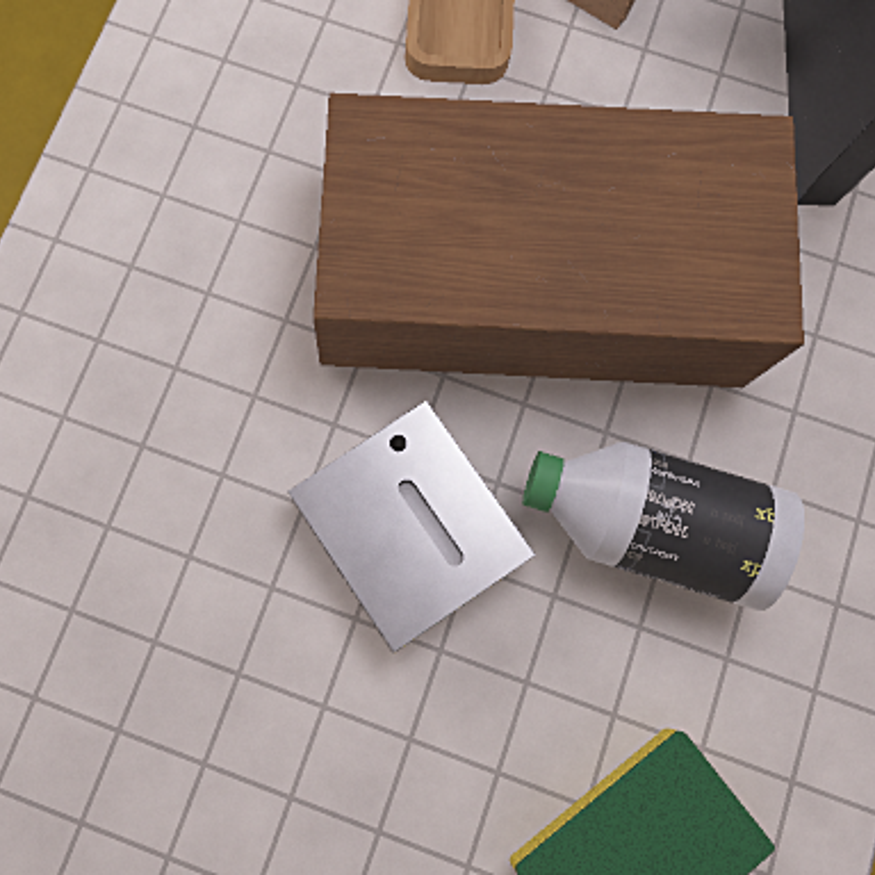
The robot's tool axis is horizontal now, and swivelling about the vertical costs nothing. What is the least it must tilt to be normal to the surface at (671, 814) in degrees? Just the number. 90
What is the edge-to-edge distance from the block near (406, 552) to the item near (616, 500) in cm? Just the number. 1.0
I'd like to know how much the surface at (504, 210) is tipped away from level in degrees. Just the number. 0
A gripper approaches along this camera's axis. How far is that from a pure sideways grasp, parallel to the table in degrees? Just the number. 76
